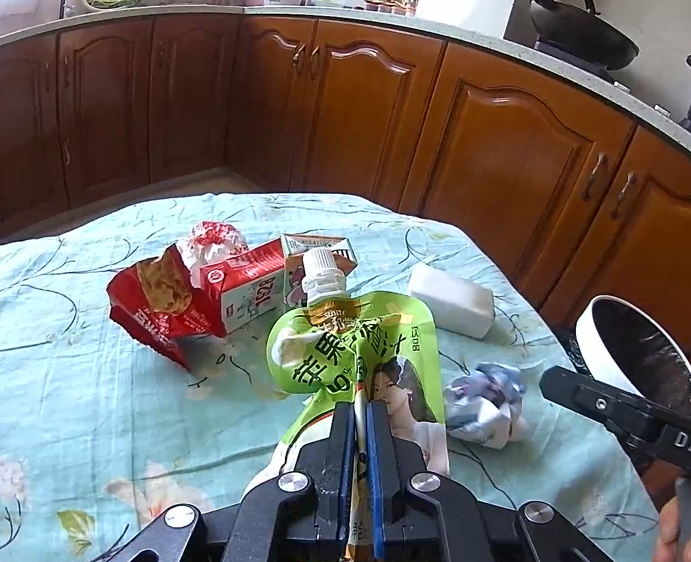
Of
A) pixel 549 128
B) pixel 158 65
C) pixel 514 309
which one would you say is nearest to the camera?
pixel 514 309

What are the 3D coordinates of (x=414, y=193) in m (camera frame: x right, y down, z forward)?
(0.182, -0.235, 0.952)

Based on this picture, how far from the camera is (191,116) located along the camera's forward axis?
1.304 metres

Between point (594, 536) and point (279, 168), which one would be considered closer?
point (594, 536)

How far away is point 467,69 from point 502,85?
9.3cm

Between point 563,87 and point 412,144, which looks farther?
point 412,144

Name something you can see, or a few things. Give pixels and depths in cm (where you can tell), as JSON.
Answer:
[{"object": "white screw cap", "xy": [324, 271], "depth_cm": 16.8}, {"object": "pale blue flowered tablecloth", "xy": [45, 403], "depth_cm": 18.2}, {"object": "small flattened box", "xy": [294, 279]}, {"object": "torn red snack bag", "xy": [158, 302], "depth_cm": 22.7}]

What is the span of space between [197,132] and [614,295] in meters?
1.544

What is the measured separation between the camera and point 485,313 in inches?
12.02

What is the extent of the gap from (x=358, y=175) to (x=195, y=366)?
3.021 ft

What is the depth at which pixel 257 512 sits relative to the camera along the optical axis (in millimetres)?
62

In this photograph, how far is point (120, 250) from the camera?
0.323 metres

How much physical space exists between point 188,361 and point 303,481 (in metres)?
0.199

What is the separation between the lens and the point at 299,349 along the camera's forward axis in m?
0.141

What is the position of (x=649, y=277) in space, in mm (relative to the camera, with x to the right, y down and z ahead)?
(633, -26, 576)

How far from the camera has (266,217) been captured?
0.517m

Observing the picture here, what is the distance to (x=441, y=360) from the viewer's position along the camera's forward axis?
0.290 metres

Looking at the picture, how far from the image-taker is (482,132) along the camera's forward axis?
0.756 metres
